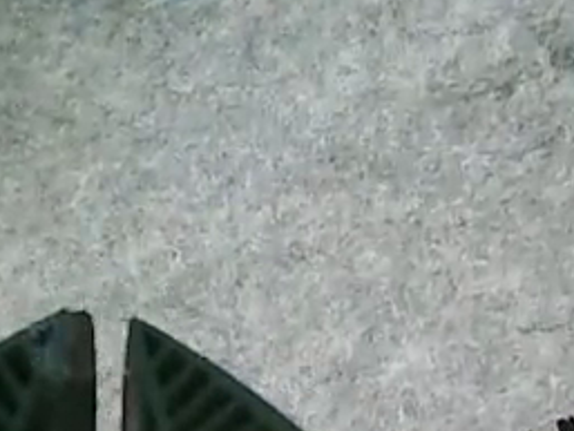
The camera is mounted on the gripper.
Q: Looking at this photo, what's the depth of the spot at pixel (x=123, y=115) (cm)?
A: 24.4 centimeters.
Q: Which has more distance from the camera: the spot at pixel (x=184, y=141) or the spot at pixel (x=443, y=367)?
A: The spot at pixel (x=443, y=367).
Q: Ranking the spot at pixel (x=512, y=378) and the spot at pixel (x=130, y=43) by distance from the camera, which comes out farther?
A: The spot at pixel (x=512, y=378).
